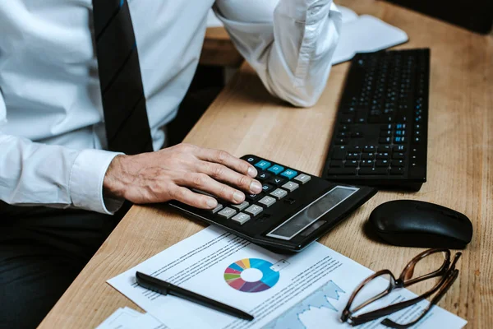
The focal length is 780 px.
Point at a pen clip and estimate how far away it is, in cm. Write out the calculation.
Position in the image: (151, 283)
Edge pixels: (135, 275), (168, 291)
Size in the image = √((168 - 135)² + (291 - 275)²) = 37 px
Actual size ≈ 3.3 cm
Distance = focal length · actual size / size in the image = 780 · 3.3 / 37 = 69.6 cm
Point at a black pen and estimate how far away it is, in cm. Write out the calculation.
Position in the image: (187, 295)
Edge pixels: (135, 277), (253, 317)
Size in the image = √((253 - 135)² + (317 - 277)²) = 125 px
Actual size ≈ 11.5 cm
Distance = focal length · actual size / size in the image = 780 · 11.5 / 125 = 71.8 cm
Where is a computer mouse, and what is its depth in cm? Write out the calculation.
Position in the image: (421, 224)
Edge pixels: (370, 218), (472, 232)
Size in the image = √((472 - 370)² + (232 - 218)²) = 103 px
Actual size ≈ 10.2 cm
Distance = focal length · actual size / size in the image = 780 · 10.2 / 103 = 77.2 cm
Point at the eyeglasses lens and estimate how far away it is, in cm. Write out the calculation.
Position in the image: (371, 294)
Edge pixels: (352, 314), (390, 275)
Size in the image = √((390 - 352)² + (314 - 275)²) = 54 px
Actual size ≈ 5.0 cm
Distance = focal length · actual size / size in the image = 780 · 5.0 / 54 = 72.2 cm
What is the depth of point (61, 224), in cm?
109.0
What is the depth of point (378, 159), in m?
0.901
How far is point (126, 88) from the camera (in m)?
1.015
